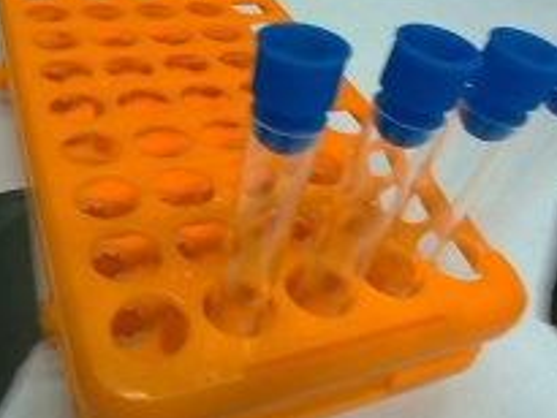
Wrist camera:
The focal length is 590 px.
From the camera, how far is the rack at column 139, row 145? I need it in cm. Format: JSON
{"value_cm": 18.9}

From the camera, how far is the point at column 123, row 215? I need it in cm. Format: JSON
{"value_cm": 16.3}

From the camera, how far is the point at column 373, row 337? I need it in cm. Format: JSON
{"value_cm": 15.0}

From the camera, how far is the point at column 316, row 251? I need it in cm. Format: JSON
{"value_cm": 14.5}

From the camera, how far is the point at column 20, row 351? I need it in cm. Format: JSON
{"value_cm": 8.0}

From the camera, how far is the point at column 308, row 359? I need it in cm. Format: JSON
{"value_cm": 14.2}

